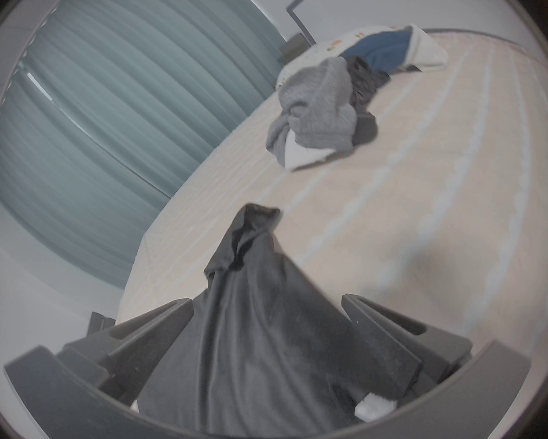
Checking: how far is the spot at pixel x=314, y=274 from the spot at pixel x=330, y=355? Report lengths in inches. Around 3.0 inches.
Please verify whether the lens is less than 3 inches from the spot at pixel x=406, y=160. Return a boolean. False
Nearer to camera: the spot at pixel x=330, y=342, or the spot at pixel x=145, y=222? The spot at pixel x=330, y=342.
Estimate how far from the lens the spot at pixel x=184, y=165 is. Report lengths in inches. Around 47.8 inches.
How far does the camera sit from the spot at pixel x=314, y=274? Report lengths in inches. Around 6.3 inches.
